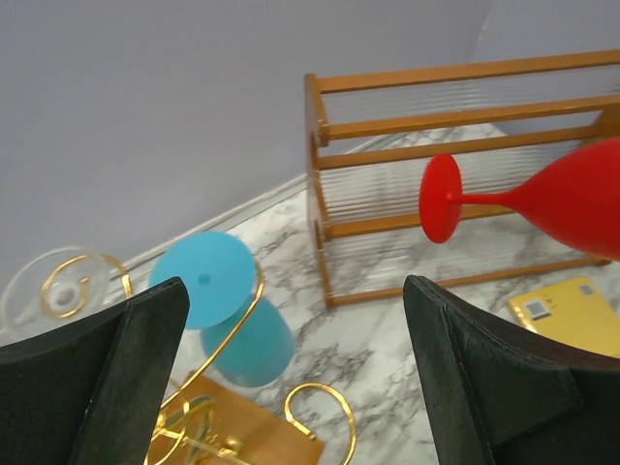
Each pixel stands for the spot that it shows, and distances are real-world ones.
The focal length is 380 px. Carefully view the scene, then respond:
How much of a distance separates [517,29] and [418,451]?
79.4cm

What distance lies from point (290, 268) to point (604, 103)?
491mm

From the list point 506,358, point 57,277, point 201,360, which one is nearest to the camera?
point 506,358

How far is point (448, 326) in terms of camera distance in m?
0.102

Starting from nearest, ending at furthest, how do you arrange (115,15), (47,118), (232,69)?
(115,15)
(47,118)
(232,69)

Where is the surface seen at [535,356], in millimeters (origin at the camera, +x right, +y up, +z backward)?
(41, -22, -70)

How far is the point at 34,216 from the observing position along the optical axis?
0.508 meters

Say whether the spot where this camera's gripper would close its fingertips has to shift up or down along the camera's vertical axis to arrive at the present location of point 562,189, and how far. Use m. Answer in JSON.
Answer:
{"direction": "up", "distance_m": 0.048}

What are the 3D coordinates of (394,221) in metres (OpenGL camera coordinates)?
(0.110, 0.022, -0.516)

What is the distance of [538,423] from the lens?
6.3 cm

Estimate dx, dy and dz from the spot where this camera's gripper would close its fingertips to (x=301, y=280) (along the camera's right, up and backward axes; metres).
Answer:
(-0.013, -0.054, -0.494)

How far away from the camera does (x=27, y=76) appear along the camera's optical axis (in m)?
0.393

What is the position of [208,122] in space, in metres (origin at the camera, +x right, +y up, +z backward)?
(-0.158, 0.173, -0.569)

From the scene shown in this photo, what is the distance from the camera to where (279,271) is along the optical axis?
0.652 meters

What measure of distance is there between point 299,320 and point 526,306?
361 mm

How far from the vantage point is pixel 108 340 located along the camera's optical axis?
0.296 feet

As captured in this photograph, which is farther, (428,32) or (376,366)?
(428,32)

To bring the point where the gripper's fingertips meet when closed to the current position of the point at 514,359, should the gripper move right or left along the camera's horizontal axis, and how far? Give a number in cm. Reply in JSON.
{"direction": "right", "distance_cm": 4.5}

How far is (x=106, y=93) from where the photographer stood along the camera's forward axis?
0.452 m

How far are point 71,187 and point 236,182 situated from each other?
0.871ft

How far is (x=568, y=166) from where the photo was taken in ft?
0.767

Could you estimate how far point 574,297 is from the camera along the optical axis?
60.7 cm

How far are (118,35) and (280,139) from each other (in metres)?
0.310

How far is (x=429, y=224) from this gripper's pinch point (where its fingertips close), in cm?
18.1

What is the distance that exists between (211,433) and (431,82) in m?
0.535

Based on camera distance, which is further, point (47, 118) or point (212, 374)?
point (212, 374)
